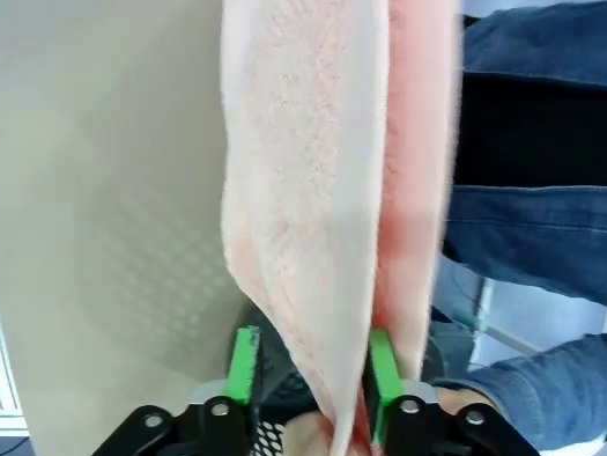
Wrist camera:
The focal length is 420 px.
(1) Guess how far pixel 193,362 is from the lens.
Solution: 528mm.
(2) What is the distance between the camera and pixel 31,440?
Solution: 447mm.
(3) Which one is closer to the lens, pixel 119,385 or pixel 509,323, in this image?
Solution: Pixel 119,385.
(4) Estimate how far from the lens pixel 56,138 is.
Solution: 416mm.
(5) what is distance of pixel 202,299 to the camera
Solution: 519mm.
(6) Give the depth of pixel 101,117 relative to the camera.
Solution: 433mm.
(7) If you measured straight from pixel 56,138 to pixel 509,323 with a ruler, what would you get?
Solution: 2246mm.
